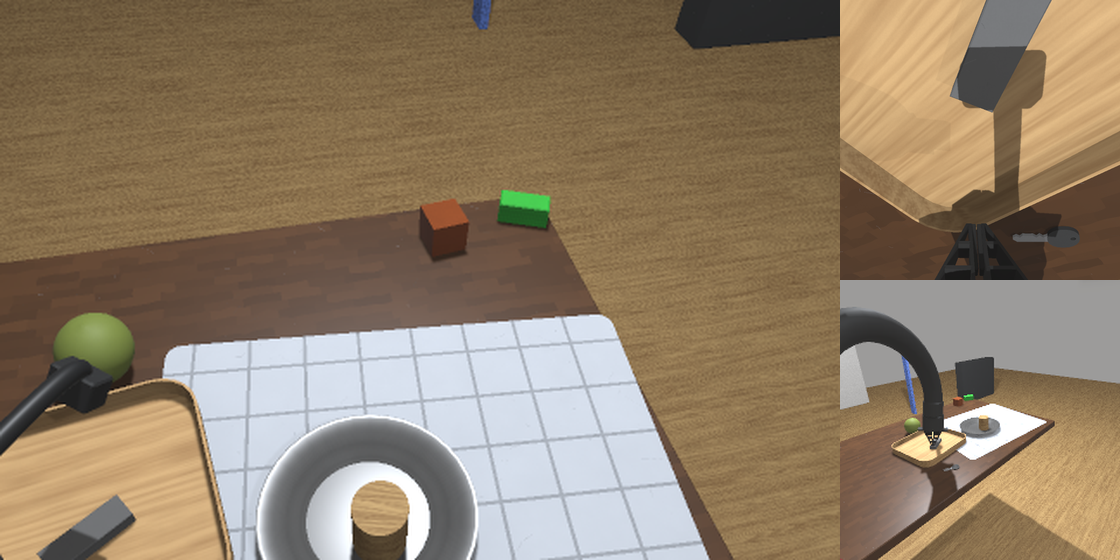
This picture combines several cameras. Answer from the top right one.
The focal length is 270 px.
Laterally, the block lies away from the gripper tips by 0.007 meters right.
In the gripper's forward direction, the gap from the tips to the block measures 0.031 meters.
